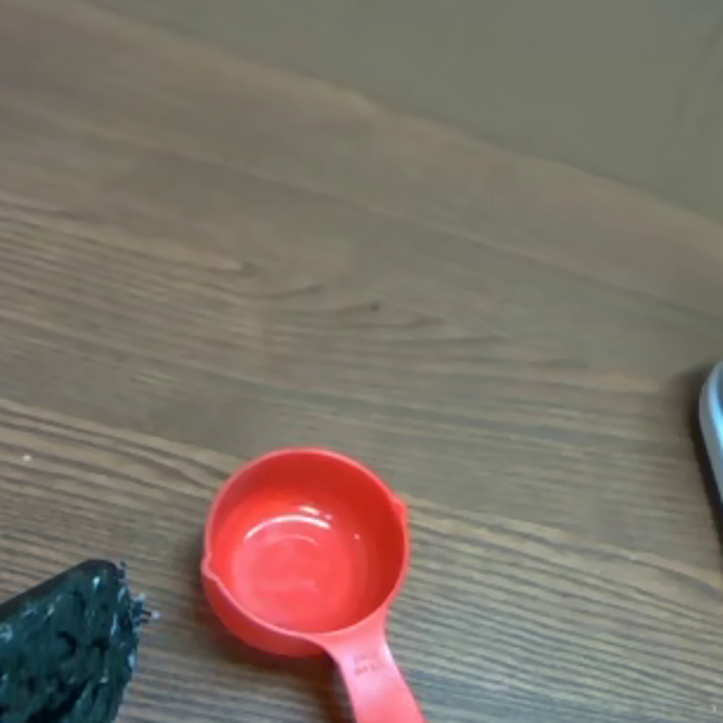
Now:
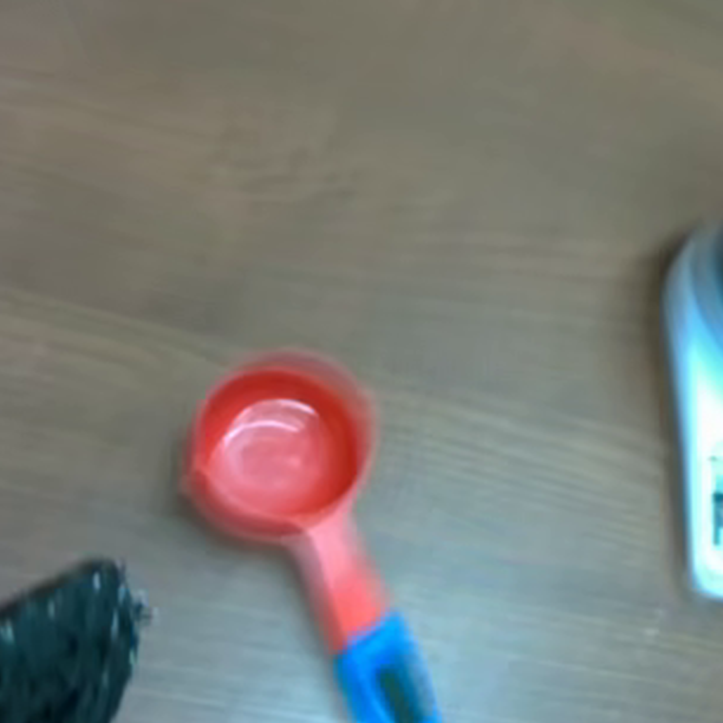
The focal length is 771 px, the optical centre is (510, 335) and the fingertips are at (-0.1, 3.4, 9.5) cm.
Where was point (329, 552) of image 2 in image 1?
[361, 674]
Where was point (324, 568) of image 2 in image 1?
[356, 691]
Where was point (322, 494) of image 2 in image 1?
[350, 609]
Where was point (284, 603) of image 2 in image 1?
out of view
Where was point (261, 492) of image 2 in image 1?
[282, 604]
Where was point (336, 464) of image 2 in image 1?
[365, 575]
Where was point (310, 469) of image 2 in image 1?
[337, 580]
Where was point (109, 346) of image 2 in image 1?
[109, 457]
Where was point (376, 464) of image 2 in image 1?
[407, 584]
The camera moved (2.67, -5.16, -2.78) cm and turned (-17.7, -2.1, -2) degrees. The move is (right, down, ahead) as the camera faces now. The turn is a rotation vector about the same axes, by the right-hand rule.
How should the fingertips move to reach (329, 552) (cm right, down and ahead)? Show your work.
In image 1: (361, 674)
Lens distortion: small
Without the rotation = (361, 674) rotated by (17.7, 2.1, 2) degrees = (394, 411)
Disparity in y = 411 - 552 = -141 px
Pixels from centre = 411 - 335 = 76 px
Depth = (focal length * move down - pixels from centre * move ahead) / disparity = (771 * (-5.16) - 76 * (-2.78)) / (-141) = (-3978.36 - (-211.28)) / (-141) = -3767.08 / (-141) = 26.7 cm
Right of the camera = (x - centre x) * depth / focal length = (329 - 510) * 26.7 / 771 = -6.3 cm
Down from the camera = (y - centre y) * depth / focal length = (552 - 335) * 26.7 / 771 = 7.5 cm
Offset = (right, down, depth) - fingertips = (-6.3, 7.5, 26.7) - (-0.1, 3.4, 9.5) = (-6.2, 4.1, 17.2) cm
If I closed now, would that point be between the fingertips? no
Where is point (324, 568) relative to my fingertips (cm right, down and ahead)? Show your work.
In image 1: (356, 691)
Lens distortion: small
Without the rotation = (356, 691) rotated by (17.7, 2.1, 2) degrees = (390, 425)
Disparity in y = 425 - 568 = -143 px
Pixels from centre = 425 - 335 = 90 px
Depth = (focal length * move down - pixels from centre * move ahead) / disparity = (771 * (-5.16) - 90 * (-2.78)) / (-143) = (-3978.36 - (-250.2)) / (-143) = -3728.16 / (-143) = 26.1 cm
Right of the camera = (x - centre x) * depth / focal length = (324 - 510) * 26.1 / 771 = -6.3 cm
Down from the camera = (y - centre y) * depth / focal length = (568 - 335) * 26.1 / 771 = 7.9 cm
Offset = (right, down, depth) - fingertips = (-6.3, 7.9, 26.1) - (-0.1, 3.4, 9.5) = (-6.2, 4.5, 16.6) cm
If I closed now, would that point be between the fingertips? no
